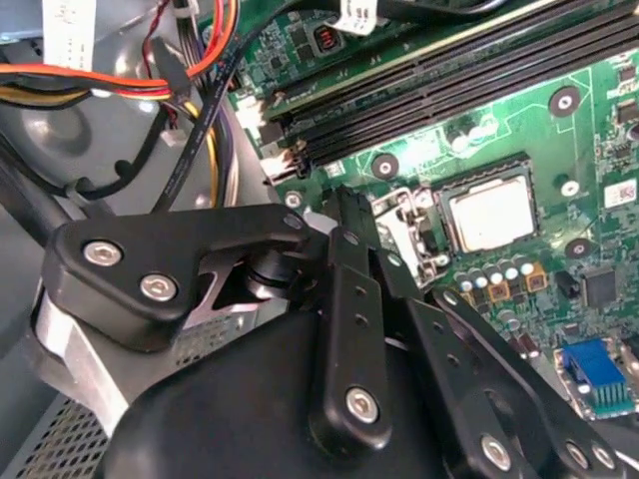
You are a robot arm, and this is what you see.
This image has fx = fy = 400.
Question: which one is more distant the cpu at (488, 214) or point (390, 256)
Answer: cpu at (488, 214)

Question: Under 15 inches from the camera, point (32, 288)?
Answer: yep

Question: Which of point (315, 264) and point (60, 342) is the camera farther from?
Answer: point (315, 264)

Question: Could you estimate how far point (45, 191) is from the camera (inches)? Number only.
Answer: 7.5

